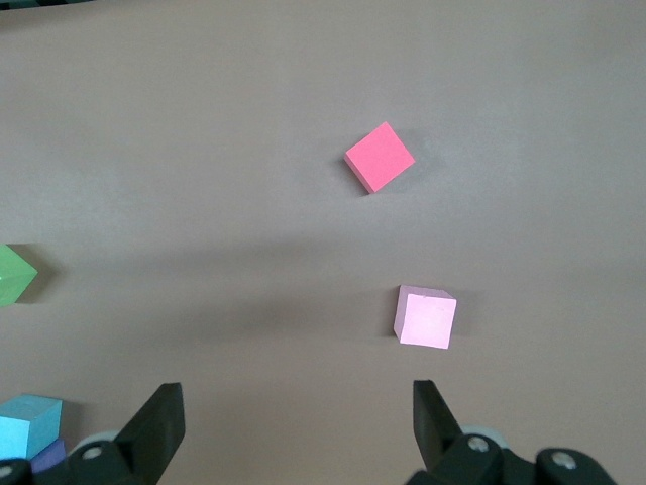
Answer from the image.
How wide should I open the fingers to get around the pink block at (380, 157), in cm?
Something like 6.3 centimeters.
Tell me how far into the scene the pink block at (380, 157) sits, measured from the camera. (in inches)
Depth: 18.1 inches.
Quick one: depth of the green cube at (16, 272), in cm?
Maybe 51.7 centimeters.
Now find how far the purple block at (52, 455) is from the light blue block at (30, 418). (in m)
About 0.072 meters apart.
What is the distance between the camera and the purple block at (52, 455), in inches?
21.4 inches or so.
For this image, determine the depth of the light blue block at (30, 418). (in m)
I'd say 0.513 meters.
